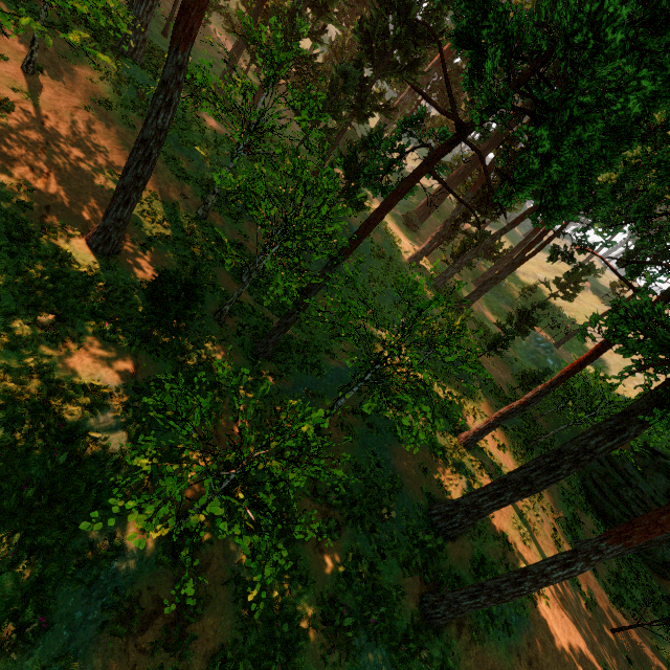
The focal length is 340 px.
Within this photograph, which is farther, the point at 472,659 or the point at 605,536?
the point at 472,659

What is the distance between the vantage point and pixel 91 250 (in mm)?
12195

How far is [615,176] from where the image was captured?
13453 millimetres

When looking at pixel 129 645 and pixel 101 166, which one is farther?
pixel 101 166

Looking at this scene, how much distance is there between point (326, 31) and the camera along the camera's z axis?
103ft

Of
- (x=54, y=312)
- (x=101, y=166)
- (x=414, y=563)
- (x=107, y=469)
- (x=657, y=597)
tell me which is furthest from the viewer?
(x=657, y=597)

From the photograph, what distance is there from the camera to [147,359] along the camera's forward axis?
10.8 m

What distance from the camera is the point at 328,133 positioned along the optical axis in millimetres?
27312

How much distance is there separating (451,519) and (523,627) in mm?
4306

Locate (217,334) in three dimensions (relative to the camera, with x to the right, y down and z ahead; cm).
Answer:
(-498, -2, 1417)

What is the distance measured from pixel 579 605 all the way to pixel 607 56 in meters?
20.9

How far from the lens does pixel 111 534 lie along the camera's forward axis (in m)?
7.38

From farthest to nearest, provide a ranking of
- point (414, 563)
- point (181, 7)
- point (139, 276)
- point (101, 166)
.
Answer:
point (101, 166), point (139, 276), point (414, 563), point (181, 7)

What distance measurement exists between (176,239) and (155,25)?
3087 centimetres

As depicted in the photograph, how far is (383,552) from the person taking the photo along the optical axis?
1113 centimetres

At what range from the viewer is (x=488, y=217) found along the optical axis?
3366 centimetres

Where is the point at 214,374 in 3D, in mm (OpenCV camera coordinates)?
(-4509, 1464, 12492)

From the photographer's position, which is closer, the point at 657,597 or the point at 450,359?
the point at 450,359

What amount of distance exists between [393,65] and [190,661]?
3656cm

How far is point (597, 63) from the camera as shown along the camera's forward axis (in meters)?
8.77

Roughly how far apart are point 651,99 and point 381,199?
37.4 metres

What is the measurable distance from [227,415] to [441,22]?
33.3 metres

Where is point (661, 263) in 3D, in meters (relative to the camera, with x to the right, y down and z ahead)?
(12.25, -2.69, 12.59)
